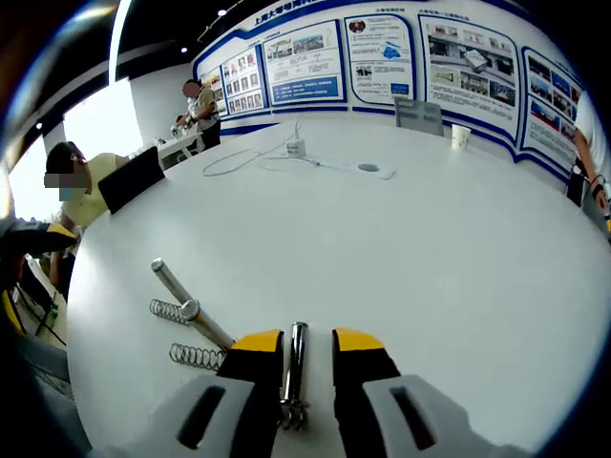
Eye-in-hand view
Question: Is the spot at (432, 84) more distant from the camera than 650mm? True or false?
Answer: True.

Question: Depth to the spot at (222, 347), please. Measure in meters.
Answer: 0.112

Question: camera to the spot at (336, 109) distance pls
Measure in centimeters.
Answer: 193.3

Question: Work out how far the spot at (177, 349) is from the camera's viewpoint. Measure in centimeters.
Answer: 11.8

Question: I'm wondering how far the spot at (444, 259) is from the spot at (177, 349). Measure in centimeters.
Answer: 25.8

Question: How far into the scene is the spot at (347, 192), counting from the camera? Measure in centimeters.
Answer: 28.3

